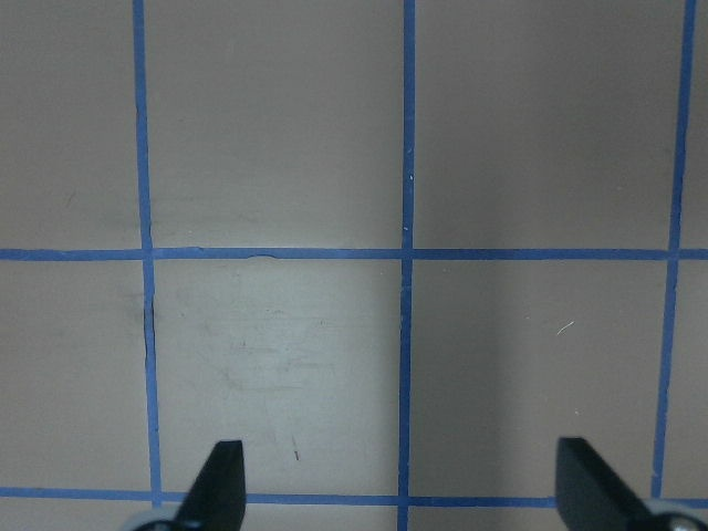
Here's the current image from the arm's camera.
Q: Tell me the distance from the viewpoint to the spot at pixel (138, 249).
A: 18.6 inches.
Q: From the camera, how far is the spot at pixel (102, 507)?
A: 19.7 inches.
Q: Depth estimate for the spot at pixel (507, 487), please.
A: 19.2 inches.
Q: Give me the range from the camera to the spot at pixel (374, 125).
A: 18.0 inches.
